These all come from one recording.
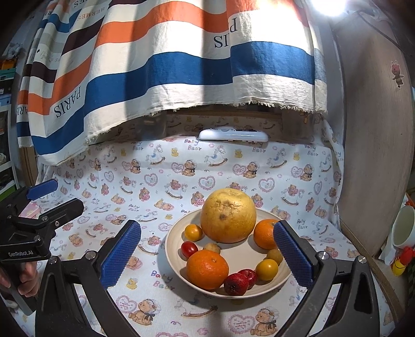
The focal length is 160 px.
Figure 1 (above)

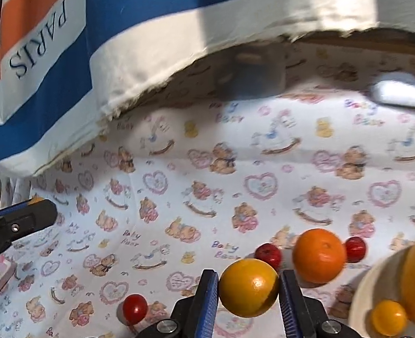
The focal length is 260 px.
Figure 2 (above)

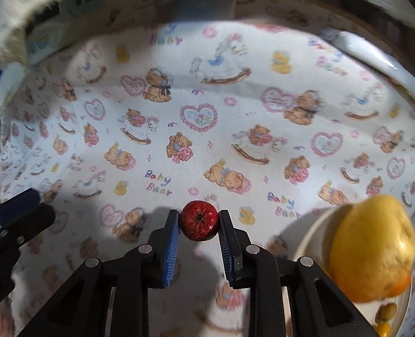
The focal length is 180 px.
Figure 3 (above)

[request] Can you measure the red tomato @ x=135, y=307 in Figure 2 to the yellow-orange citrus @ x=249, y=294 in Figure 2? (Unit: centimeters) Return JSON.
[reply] {"estimate_cm": 14.0}
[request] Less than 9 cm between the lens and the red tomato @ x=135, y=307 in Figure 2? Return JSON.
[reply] {"estimate": false}
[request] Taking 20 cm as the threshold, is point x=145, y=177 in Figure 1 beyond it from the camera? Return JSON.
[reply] {"estimate": true}
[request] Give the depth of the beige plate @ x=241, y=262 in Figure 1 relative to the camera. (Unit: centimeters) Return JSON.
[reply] {"estimate_cm": 19.3}
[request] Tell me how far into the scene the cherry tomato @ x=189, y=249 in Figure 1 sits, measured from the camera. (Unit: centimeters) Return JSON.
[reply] {"estimate_cm": 19.7}
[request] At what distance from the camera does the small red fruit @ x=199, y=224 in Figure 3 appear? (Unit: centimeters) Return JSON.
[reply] {"estimate_cm": 10.9}
